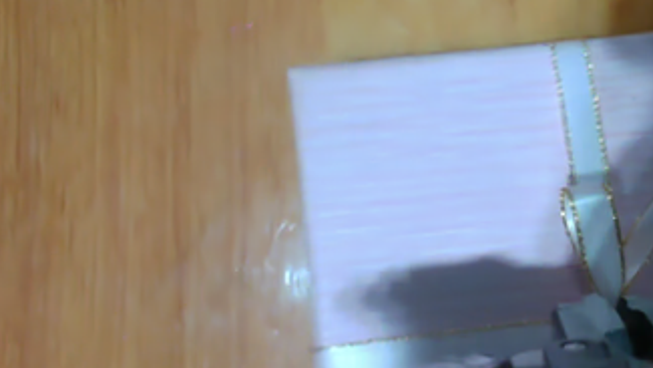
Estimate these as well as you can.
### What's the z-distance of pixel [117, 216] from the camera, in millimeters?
It's 297 mm away.

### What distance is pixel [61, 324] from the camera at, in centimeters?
About 30.0 cm.

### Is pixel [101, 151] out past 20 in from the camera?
No.

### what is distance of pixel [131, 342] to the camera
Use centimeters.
Pixel [131, 342] sits about 29.7 cm away.

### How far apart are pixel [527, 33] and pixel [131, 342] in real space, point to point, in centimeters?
They're about 15.5 cm apart.

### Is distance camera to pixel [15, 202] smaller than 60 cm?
Yes.

